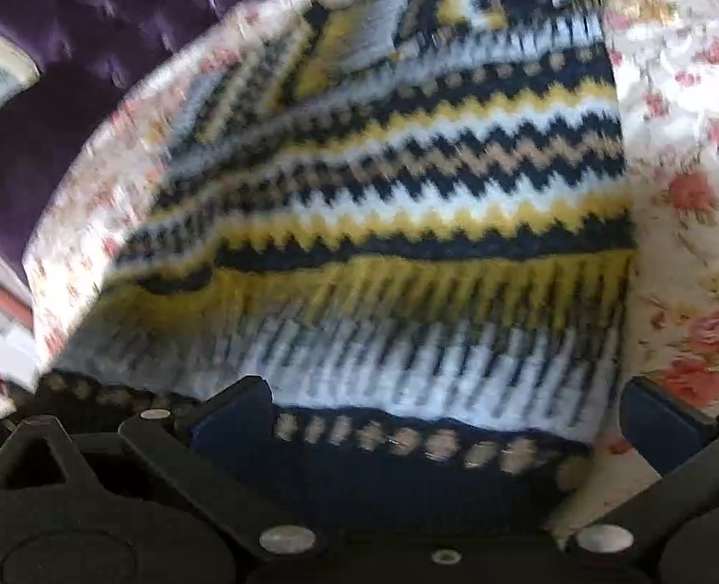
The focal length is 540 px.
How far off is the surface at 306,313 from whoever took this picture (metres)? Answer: 0.262 meters
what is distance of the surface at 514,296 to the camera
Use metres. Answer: 0.213 meters
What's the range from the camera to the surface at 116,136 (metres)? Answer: 0.686 meters
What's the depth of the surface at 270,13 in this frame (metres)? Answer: 0.607 meters
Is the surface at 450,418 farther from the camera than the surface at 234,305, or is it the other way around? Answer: The surface at 234,305
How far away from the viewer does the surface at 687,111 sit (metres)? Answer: 0.213 meters
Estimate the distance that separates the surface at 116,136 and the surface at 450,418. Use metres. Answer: 0.677 meters
